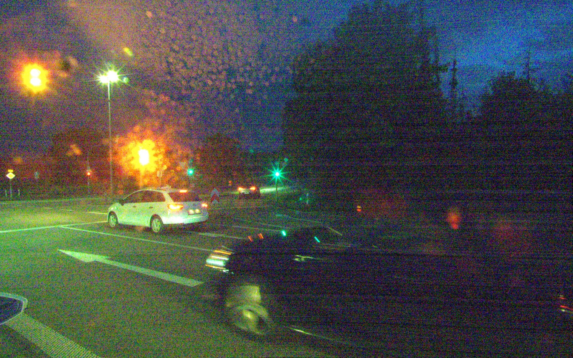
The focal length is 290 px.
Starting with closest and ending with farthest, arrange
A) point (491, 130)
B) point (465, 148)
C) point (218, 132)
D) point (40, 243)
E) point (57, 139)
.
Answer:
point (40, 243) → point (465, 148) → point (491, 130) → point (57, 139) → point (218, 132)

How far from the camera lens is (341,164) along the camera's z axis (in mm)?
21621

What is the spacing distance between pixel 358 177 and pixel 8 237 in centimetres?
1790

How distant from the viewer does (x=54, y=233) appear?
921cm

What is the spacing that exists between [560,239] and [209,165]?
60.2 m

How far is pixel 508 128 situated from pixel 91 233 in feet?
71.5

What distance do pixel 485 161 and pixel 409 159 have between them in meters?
3.65

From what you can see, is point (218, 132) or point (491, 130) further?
point (218, 132)

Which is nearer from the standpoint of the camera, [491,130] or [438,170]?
[438,170]

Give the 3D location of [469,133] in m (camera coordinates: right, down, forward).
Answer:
(10.24, -2.74, 16.40)

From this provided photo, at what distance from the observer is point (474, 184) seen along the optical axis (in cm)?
1526

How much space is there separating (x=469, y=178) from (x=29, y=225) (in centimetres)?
2011

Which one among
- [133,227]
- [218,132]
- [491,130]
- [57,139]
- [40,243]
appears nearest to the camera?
[40,243]

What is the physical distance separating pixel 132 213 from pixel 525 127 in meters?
18.9

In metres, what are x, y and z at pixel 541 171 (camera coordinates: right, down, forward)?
(13.61, -0.69, 15.67)

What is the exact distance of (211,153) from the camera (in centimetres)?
6026

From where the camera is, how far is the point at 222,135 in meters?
68.6

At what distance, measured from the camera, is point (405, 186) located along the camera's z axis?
17563 millimetres

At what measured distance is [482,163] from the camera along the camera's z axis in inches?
612

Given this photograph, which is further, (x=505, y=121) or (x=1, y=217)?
(x=505, y=121)

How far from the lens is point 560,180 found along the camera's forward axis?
1317cm

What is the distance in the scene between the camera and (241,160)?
7056 centimetres

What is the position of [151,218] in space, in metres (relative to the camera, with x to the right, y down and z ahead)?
(-4.35, 1.06, 9.40)
